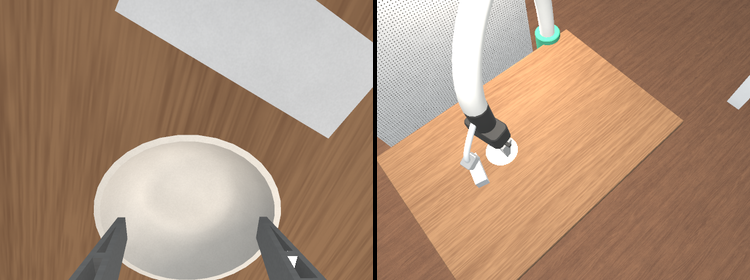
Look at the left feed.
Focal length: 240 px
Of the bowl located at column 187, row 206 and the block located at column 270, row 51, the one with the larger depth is the bowl.
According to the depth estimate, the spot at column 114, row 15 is 4in from the camera.
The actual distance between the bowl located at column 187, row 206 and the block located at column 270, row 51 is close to 4in.
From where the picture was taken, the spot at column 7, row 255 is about 6in away.
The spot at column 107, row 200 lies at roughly 5in from the camera.
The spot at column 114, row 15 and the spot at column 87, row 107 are 2in apart.
